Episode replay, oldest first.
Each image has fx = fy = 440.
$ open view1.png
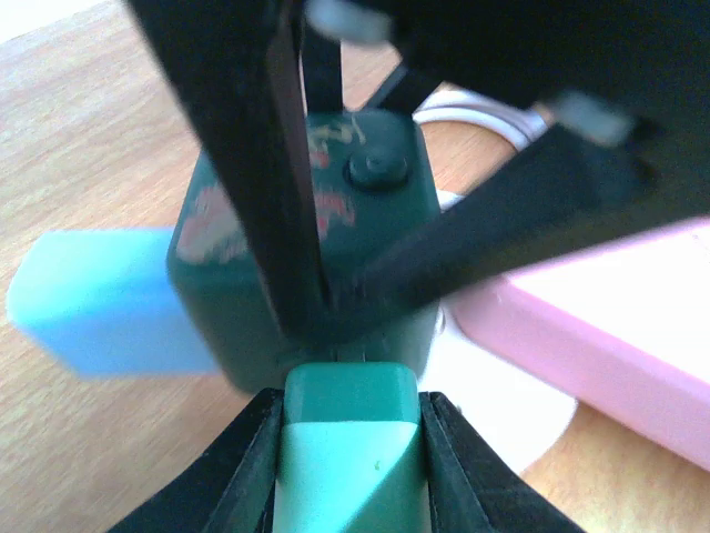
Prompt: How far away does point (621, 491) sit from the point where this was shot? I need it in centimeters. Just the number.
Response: 13.5

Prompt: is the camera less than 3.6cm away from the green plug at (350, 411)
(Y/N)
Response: N

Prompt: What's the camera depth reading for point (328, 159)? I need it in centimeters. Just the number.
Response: 9.9

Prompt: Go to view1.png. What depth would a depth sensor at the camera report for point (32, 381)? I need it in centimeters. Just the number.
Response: 16.9

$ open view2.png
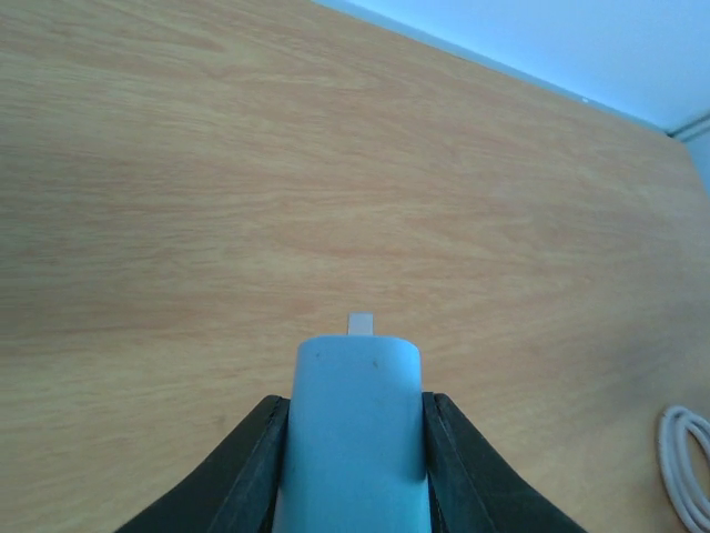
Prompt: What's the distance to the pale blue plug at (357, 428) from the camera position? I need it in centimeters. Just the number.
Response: 7.9

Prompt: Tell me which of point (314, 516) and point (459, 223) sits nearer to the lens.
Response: point (314, 516)

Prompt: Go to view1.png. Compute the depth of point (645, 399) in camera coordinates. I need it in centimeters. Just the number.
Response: 10.5

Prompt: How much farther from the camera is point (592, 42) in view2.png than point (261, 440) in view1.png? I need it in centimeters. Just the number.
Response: 39.8

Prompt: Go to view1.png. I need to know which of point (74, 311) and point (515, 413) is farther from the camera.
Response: point (515, 413)

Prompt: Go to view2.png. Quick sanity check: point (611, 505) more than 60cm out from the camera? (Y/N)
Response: N

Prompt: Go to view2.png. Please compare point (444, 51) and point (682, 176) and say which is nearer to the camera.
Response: point (444, 51)

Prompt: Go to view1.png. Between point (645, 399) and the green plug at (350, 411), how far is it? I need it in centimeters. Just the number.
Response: 7.8

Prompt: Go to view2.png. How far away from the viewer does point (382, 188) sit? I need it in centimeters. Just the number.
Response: 28.6

